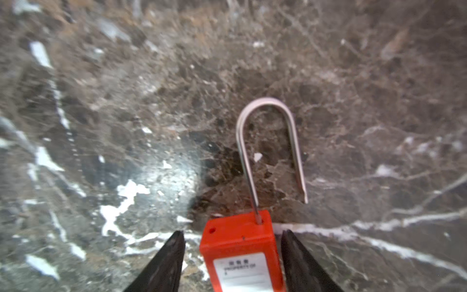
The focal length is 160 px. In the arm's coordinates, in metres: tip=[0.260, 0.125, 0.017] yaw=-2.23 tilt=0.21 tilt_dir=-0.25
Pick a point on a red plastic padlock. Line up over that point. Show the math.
Red plastic padlock: pixel (241, 250)
Where the gripper would land: (230, 240)
Offset right in the image: about 0.007 m
Offset up in the image: about 0.006 m (measured in the arm's xy plane; from this camera angle, the point appears below the landing spot)
Image right, in the arm's axes = (cos(yaw), sin(yaw)) = (cos(-2.23), sin(-2.23)) = (-0.612, -0.790)
Image up, in the arm's axes = (-sin(yaw), cos(yaw)) = (0.790, -0.612)
Move = offset right * image right + offset up * image up = 0.007 * (-0.612, -0.790) + 0.006 * (0.790, -0.612) = (0.000, -0.009) m
Goal = tip + move = (0.260, 0.125) + (0.000, -0.009) = (0.260, 0.116) m
Length of the move = sqrt(0.000^2 + (-0.009)^2) = 0.009 m
Lined up already (within 0.02 m)? 0.009 < 0.02, so yes
